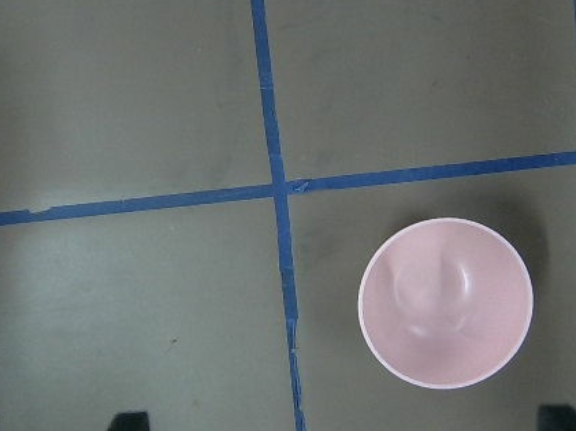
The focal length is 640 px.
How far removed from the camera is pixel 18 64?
1.536ft

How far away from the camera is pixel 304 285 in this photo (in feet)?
1.614

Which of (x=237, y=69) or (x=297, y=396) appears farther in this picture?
(x=297, y=396)

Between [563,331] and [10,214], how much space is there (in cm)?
43.5

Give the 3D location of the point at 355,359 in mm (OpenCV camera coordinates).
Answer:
(52, 112, 501)

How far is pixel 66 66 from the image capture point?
468mm

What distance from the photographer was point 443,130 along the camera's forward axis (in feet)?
1.558

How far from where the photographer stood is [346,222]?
0.485m

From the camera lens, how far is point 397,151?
1.566ft

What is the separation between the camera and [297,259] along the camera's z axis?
489 millimetres

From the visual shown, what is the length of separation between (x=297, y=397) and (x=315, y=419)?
2.3 centimetres

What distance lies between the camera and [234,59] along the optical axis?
467mm

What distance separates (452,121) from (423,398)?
0.716 ft

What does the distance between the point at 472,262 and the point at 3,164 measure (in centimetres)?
36.0

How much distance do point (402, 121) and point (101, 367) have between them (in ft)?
0.983

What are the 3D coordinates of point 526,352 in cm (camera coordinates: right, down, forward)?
(18.6, 10.7, 50.0)

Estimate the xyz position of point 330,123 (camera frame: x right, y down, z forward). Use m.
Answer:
(0.032, -0.069, 0.474)

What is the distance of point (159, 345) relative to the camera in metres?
0.498

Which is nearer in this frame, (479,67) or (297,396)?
(479,67)

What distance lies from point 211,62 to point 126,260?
16.4 cm

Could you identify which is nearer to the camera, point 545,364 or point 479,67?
point 479,67
